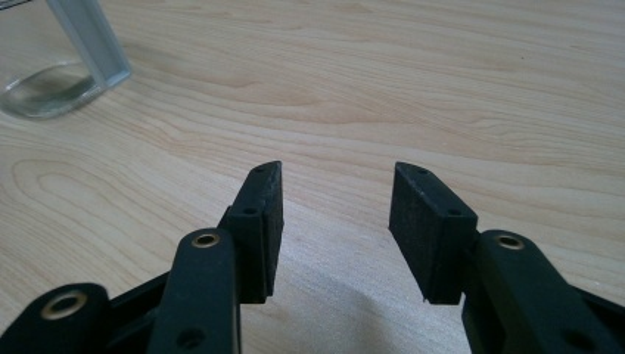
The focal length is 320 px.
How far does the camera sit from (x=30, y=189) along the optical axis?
0.172 metres

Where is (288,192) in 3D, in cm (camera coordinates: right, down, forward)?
(-1.3, 0.8, 17.0)

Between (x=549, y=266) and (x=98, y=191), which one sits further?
(x=98, y=191)

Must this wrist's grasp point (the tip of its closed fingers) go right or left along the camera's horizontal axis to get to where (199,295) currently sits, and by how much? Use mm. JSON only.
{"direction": "left", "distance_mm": 28}

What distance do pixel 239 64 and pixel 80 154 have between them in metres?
0.130

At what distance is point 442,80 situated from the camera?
0.240 meters

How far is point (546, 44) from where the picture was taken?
27.7 cm

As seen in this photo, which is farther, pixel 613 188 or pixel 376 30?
pixel 376 30

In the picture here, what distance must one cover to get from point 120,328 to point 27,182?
0.554 ft

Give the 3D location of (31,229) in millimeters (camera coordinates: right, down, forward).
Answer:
(-137, 26, 156)

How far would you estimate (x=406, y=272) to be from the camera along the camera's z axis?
0.460 ft

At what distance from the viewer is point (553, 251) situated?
0.146 meters

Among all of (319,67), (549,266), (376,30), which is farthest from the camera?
(376,30)

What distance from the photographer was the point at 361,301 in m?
0.132

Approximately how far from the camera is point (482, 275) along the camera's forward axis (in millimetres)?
65

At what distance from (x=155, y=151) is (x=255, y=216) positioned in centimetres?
14.6

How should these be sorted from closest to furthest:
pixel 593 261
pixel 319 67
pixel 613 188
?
pixel 593 261 → pixel 613 188 → pixel 319 67

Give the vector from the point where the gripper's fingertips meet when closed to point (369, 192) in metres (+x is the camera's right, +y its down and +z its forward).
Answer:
(0.021, 0.002, 0.057)

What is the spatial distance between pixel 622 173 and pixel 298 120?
18.8cm

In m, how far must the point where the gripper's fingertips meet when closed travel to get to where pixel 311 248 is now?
0.045

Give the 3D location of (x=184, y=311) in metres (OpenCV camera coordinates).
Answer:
(-0.020, 0.022, 0.051)

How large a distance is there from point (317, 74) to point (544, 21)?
0.787 feet

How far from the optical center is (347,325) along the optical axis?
12.6 centimetres

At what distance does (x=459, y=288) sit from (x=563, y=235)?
0.113 meters

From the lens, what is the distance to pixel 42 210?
16.3 centimetres

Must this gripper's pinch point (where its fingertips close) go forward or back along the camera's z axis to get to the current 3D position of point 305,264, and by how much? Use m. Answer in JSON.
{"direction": "forward", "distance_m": 0.031}

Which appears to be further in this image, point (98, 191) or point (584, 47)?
point (584, 47)
